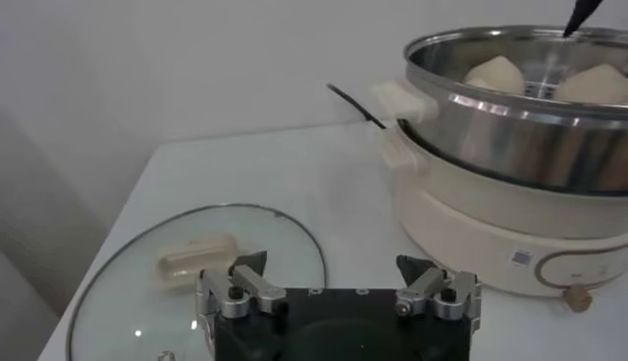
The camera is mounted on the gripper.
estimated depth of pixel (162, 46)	58 cm
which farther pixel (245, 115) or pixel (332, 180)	pixel (245, 115)
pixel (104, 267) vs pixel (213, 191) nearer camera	pixel (104, 267)
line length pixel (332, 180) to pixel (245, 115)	25 cm
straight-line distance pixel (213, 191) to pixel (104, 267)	19 cm
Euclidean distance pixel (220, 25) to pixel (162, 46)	11 cm
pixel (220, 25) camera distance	58 cm
